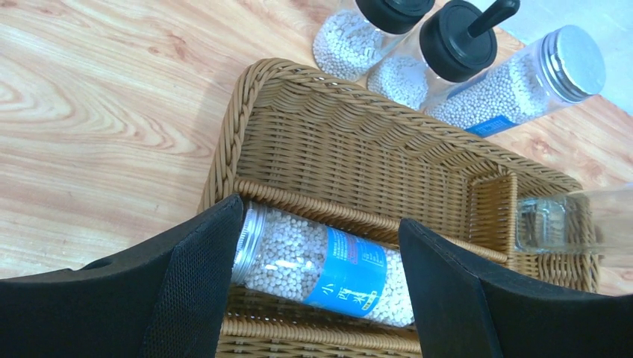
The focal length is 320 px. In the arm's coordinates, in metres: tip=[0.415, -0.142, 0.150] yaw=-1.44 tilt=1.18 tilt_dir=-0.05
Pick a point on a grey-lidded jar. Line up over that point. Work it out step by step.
Grey-lidded jar: at (368, 25)
Going straight down, the gripper lands at: (279, 236)
Error right in the image ≈ 0.056 m
Error up in the image ≈ 0.166 m
Image right, in the arm's axes = (cos(yaw), sin(yaw)) = (cos(-1.44), sin(-1.44)) = (0.130, -0.991)
Image up, in the arm's axes = (-sin(yaw), cos(yaw)) = (0.991, 0.130)
Move = error right × image right + error up × image up = 0.056 × (0.130, -0.991) + 0.166 × (0.991, 0.130) = (0.172, -0.034) m
Goal = tip + move = (0.415, -0.142) + (0.172, -0.034) = (0.587, -0.176) m
Length of the move = √(0.172² + (-0.034)²) = 0.175 m
Lined up before moving (within 0.02 m)? 0.175 ≥ 0.02, so no
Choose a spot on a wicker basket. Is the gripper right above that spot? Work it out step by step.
Wicker basket: at (328, 153)
Going straight down, the gripper lands at: (279, 236)
Error right in the image ≈ 0.057 m
Error up in the image ≈ 0.084 m
Image right, in the arm's axes = (cos(yaw), sin(yaw)) = (cos(-1.44), sin(-1.44)) = (0.130, -0.991)
Image up, in the arm's axes = (-sin(yaw), cos(yaw)) = (0.991, 0.130)
Move = error right × image right + error up × image up = 0.057 × (0.130, -0.991) + 0.084 × (0.991, 0.130) = (0.091, -0.046) m
Goal = tip + move = (0.415, -0.142) + (0.091, -0.046) = (0.506, -0.188) m
Length of the move = √(0.091² + (-0.046)²) = 0.102 m
Lined up (within 0.02 m)? 0.102 ≥ 0.02, so no
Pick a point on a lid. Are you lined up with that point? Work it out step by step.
Lid: at (457, 39)
Going straight down, the gripper lands at: (279, 236)
Error right in the image ≈ 0.120 m
Error up in the image ≈ 0.154 m
Image right, in the arm's axes = (cos(yaw), sin(yaw)) = (cos(-1.44), sin(-1.44)) = (0.130, -0.991)
Image up, in the arm's axes = (-sin(yaw), cos(yaw)) = (0.991, 0.130)
Move = error right × image right + error up × image up = 0.120 × (0.130, -0.991) + 0.154 × (0.991, 0.130) = (0.168, -0.099) m
Goal = tip + move = (0.415, -0.142) + (0.168, -0.099) = (0.583, -0.241) m
Length of the move = √(0.168² + (-0.099)²) = 0.195 m
Lined up (within 0.02 m)? 0.195 ≥ 0.02, so no
